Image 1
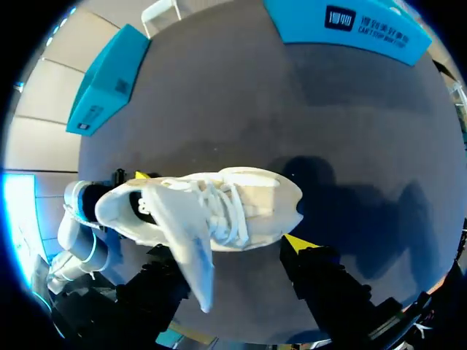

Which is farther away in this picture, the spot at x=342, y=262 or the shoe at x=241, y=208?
spot at x=342, y=262

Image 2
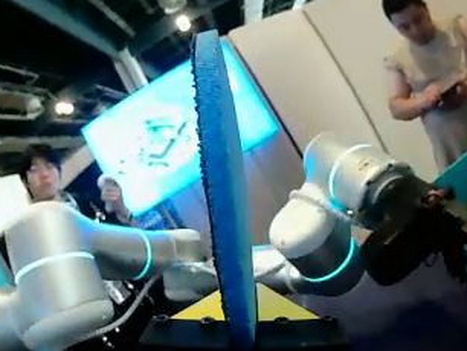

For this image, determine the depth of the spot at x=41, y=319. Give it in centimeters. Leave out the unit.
31.5

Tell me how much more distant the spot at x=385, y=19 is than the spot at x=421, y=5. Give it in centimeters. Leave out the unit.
111.8

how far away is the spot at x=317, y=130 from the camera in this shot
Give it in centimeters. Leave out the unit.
203.5

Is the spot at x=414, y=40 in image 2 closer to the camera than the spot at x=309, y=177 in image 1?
nope

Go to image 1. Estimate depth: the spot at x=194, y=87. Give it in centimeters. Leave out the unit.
23.8

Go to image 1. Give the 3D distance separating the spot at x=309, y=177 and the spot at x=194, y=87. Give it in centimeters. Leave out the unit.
25.1

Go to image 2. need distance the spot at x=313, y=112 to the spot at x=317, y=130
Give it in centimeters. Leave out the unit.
12.5

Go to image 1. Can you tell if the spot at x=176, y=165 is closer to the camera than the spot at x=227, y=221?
nope

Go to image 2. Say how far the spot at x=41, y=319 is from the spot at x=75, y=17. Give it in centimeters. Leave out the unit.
505.9

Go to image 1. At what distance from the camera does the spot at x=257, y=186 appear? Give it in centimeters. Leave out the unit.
14.8

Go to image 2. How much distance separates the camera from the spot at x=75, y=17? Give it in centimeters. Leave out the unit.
407.0

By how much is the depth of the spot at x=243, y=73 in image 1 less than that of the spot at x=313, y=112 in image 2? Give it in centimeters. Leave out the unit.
182.4

